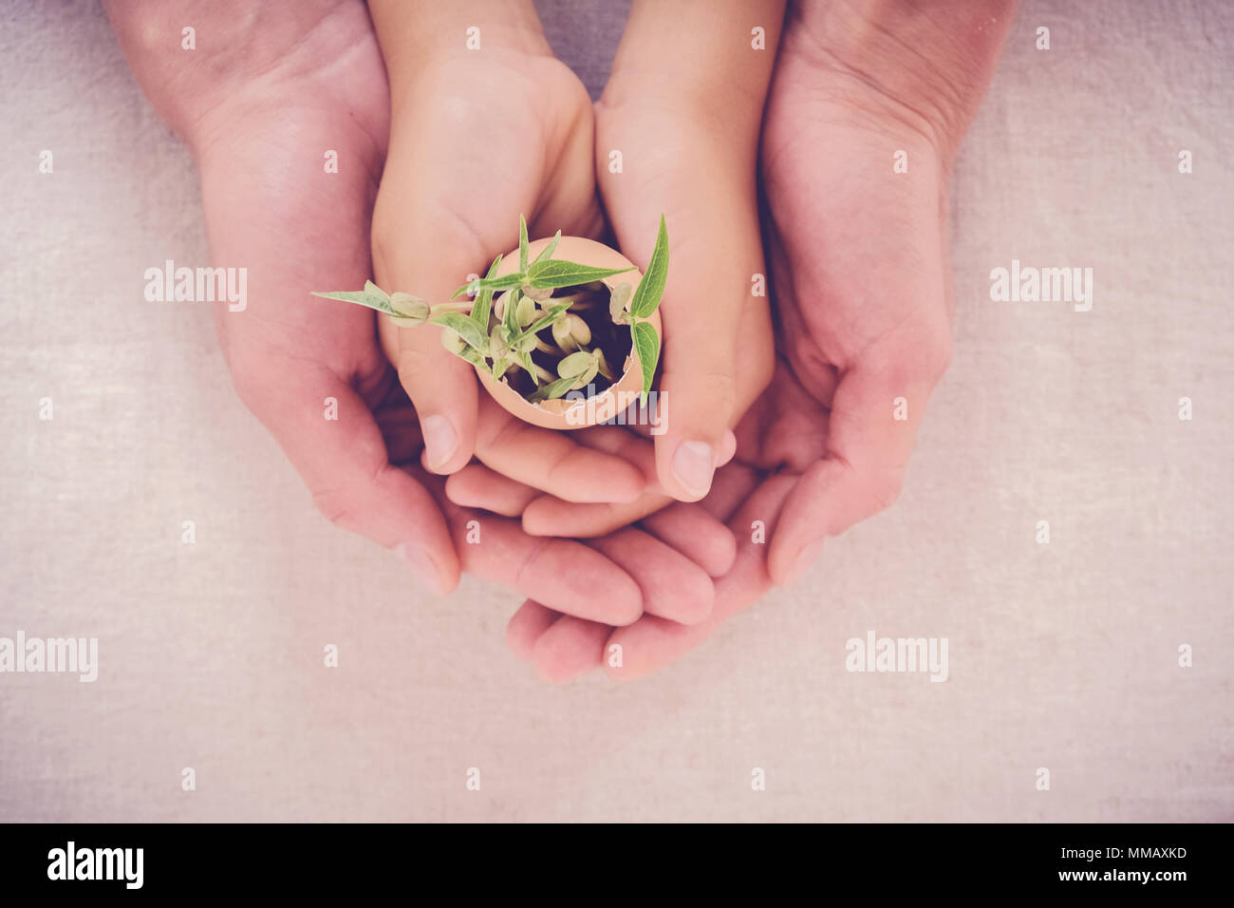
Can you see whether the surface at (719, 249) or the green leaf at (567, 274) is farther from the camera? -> the surface at (719, 249)
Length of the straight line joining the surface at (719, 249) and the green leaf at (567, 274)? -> 0.096 m
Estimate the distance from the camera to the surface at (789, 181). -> 0.359 m
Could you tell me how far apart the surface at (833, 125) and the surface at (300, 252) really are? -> 0.181 m
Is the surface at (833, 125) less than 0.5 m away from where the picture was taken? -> yes
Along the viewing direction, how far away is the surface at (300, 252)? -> 0.345 m
